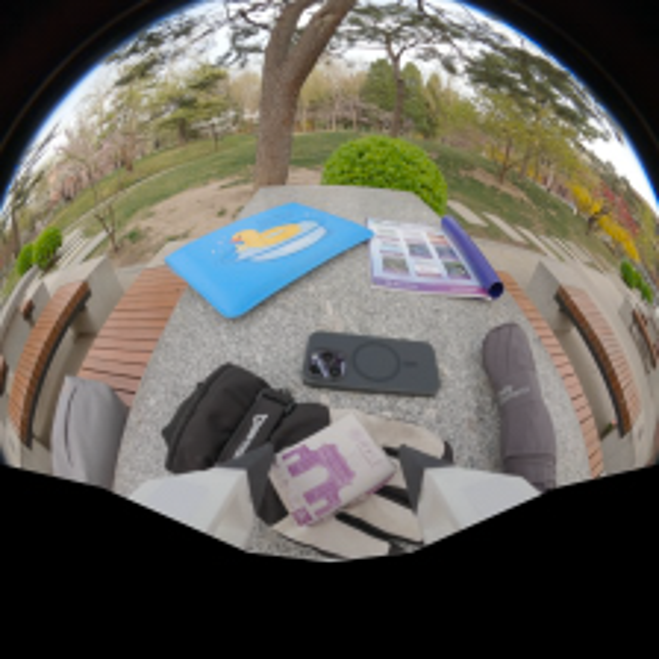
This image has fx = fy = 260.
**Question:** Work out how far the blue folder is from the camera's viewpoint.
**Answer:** approx. 15.5 inches

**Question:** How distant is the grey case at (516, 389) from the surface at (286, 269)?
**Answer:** approx. 13.2 inches

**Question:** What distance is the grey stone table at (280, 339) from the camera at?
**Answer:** approx. 11.7 inches

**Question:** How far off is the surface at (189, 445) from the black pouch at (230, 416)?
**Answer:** approx. 1.7 inches

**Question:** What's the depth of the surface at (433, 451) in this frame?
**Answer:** approx. 6.9 inches

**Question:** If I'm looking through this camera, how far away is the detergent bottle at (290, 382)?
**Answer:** not in view

